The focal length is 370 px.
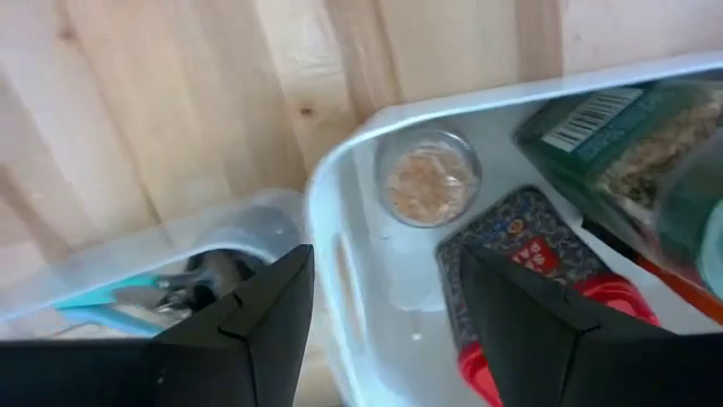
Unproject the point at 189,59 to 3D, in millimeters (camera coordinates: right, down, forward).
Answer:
(-82, -68, 176)

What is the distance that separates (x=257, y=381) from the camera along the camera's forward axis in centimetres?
6.2

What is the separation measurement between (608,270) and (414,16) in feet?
0.421

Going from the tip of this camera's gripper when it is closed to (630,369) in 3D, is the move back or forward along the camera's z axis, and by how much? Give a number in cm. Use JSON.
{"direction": "back", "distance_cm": 5.7}

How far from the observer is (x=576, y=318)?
0.065 metres

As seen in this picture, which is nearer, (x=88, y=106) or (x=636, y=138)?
(x=636, y=138)

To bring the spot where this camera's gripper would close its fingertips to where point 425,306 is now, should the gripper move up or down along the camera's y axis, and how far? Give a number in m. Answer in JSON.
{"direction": "down", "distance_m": 0.044}

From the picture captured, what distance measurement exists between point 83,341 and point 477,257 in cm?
9.0

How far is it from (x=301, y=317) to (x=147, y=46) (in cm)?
16.0

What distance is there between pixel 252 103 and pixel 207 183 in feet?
0.173

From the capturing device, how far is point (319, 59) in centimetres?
17.3

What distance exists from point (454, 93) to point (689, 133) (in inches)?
3.75

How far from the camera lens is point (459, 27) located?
0.164m

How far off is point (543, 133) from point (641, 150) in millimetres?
46

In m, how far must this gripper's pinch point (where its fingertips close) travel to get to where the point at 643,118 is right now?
0.088

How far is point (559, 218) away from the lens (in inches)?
6.10

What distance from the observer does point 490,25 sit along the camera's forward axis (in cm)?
16.3

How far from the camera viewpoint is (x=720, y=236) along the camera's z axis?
7.8 cm

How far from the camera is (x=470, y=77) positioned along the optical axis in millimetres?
172

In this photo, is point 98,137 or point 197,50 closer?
point 197,50

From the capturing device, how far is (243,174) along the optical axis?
0.197 m

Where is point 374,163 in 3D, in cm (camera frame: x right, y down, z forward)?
(0.7, -1.9, 18.5)

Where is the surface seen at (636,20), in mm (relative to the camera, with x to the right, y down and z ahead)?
(121, -79, 158)

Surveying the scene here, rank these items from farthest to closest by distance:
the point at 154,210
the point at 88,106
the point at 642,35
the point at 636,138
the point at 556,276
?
the point at 154,210 → the point at 88,106 → the point at 642,35 → the point at 556,276 → the point at 636,138

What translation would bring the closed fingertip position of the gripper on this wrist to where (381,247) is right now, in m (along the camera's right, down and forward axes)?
(0.001, 0.007, 0.095)

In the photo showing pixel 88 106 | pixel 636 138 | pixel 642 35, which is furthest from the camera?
pixel 88 106

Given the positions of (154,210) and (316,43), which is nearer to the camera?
(316,43)
